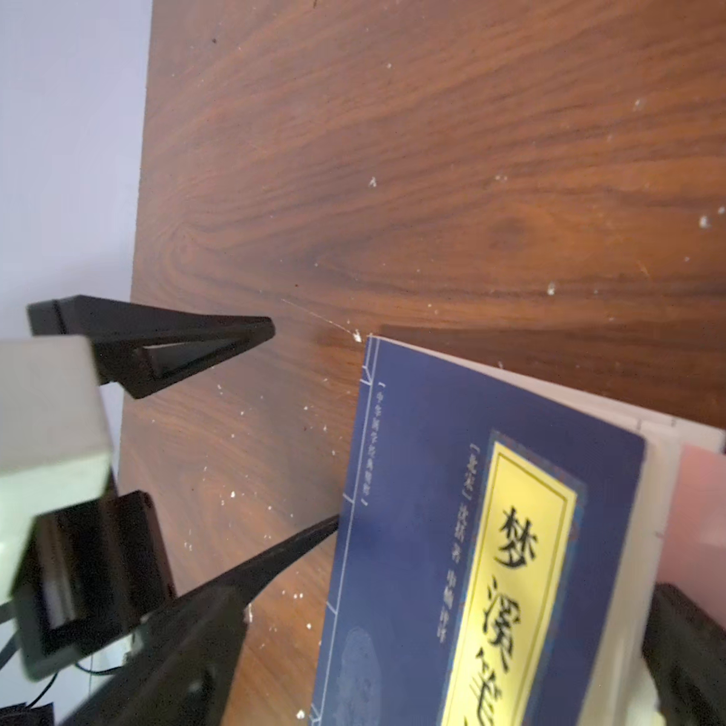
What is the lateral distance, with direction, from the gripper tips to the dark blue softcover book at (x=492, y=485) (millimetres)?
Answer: 20 mm to the right, approximately.
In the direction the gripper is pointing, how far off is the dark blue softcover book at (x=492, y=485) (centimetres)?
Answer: The dark blue softcover book at (x=492, y=485) is 3.0 cm ahead.
